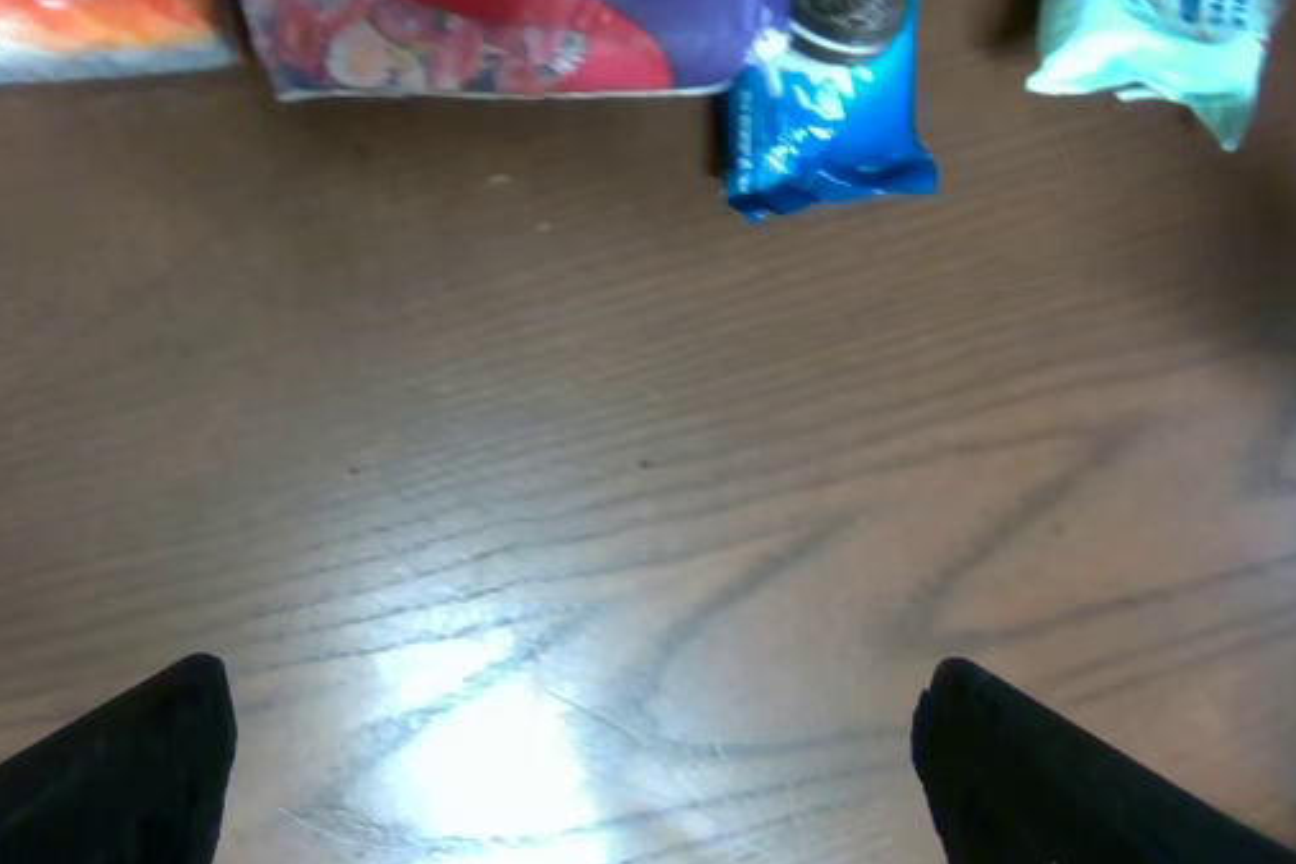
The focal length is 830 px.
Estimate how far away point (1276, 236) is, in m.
0.277
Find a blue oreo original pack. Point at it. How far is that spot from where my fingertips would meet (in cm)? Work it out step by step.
Where the fingertips would meet: pixel (563, 705), depth ≈ 9.5 cm
Blue oreo original pack: pixel (829, 149), depth ≈ 22.4 cm
Forward = object depth - fingertip depth = 22.4 - 9.5 = 12.9 cm
Right of the fingertips ≈ 7.1 cm
Down from the fingertips ≈ -10.5 cm
Total distance = √(forward² + right² + down²) = √(12.9² + 7.1² + (-10.5)²) = 18.1 cm
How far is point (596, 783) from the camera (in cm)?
26.3
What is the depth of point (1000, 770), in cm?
7.8
